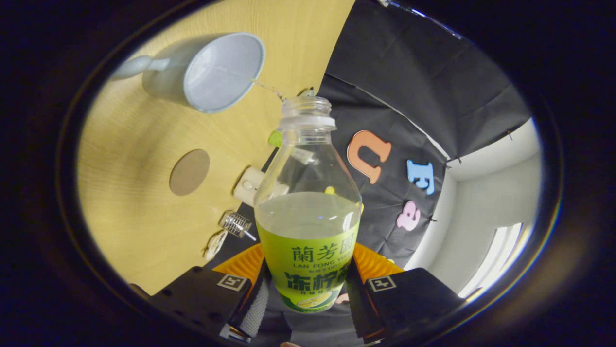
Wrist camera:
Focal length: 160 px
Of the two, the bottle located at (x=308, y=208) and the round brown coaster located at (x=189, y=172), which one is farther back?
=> The round brown coaster is further away.
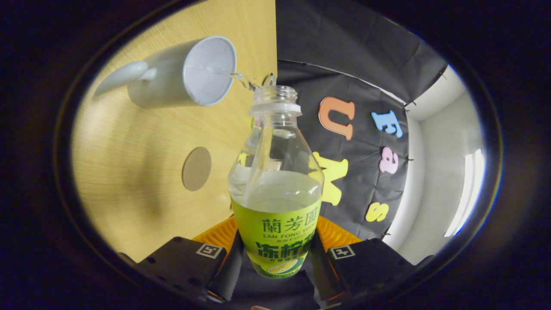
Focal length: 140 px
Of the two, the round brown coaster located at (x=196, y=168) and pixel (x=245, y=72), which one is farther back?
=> Pixel (x=245, y=72) is further away.
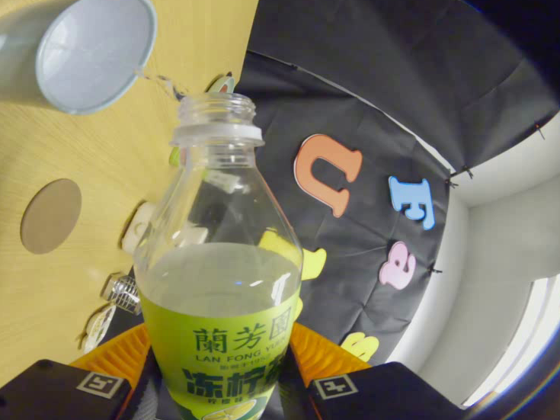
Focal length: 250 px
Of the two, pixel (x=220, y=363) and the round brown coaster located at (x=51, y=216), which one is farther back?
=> The round brown coaster located at (x=51, y=216) is further away.
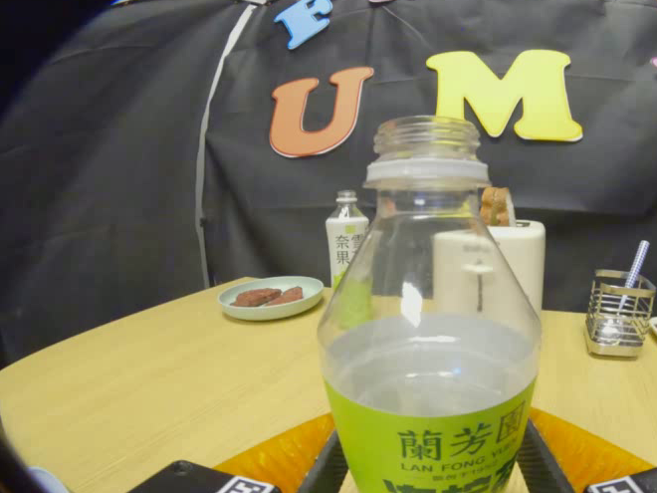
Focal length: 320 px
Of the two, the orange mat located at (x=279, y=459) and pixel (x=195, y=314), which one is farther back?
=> Pixel (x=195, y=314) is further away.
